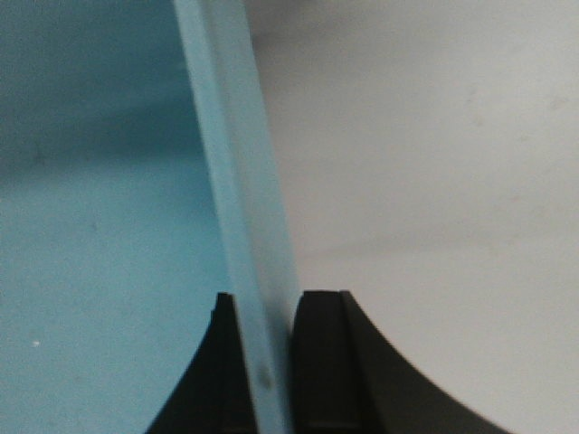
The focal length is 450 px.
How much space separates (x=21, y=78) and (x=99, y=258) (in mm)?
86

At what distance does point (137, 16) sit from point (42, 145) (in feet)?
0.236

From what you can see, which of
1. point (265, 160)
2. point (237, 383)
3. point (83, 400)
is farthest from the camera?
point (83, 400)

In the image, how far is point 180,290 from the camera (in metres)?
0.197

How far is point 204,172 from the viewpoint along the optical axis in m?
0.210

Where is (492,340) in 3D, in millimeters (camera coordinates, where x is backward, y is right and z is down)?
(-287, 130, 88)

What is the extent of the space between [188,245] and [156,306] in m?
0.030

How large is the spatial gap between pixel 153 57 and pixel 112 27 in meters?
0.020

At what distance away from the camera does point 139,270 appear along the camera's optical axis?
7.69 inches

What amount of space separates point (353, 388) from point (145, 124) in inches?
6.34

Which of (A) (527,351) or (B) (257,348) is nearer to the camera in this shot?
(B) (257,348)

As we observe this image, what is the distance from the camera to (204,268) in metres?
0.203

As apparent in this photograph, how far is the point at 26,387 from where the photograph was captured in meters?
0.203

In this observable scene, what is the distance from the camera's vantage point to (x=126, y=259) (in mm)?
196

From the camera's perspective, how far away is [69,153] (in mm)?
203

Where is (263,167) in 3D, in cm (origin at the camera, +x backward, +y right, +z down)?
(-16.1, -0.9, -1.3)

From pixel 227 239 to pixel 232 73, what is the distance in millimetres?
46

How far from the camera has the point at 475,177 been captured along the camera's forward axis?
27.9 centimetres

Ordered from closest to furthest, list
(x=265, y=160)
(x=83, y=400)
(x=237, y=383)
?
(x=237, y=383) < (x=265, y=160) < (x=83, y=400)

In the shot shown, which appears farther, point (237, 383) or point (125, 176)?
point (125, 176)

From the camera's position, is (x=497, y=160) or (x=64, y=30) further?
(x=497, y=160)

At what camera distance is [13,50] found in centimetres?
19.0

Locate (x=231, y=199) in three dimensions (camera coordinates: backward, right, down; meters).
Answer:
(-0.090, -0.012, -0.001)
